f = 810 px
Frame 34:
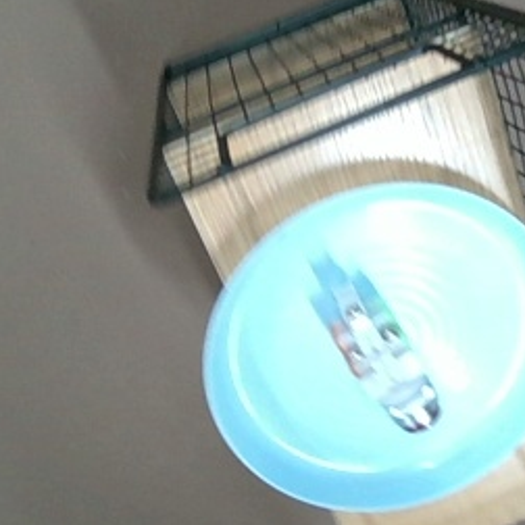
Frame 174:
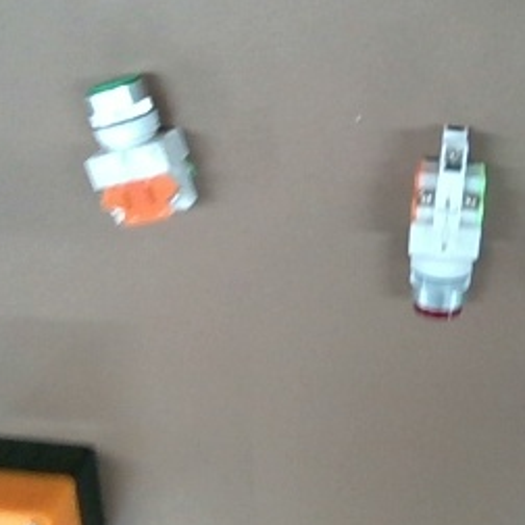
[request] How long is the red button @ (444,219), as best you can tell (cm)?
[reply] about 8.5 cm
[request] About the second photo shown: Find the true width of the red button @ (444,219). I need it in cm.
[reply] about 3.0 cm
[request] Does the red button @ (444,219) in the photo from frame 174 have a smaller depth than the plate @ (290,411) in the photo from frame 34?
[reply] yes
